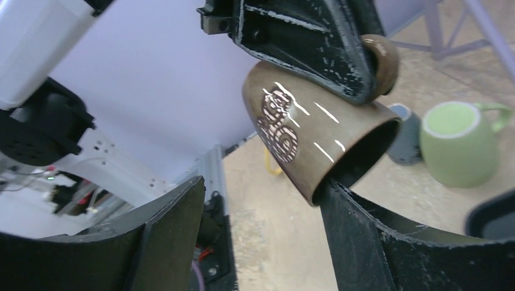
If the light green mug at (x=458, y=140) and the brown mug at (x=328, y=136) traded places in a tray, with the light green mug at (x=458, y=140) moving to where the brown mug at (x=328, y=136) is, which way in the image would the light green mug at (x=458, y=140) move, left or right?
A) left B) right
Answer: A
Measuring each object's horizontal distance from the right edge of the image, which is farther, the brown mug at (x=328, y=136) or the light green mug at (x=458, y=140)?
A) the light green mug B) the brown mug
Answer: B
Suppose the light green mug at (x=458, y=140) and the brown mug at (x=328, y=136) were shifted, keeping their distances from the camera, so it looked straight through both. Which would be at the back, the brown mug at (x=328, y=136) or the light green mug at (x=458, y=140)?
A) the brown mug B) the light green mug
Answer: B
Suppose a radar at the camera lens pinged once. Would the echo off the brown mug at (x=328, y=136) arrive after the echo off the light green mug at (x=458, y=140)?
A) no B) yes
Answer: A
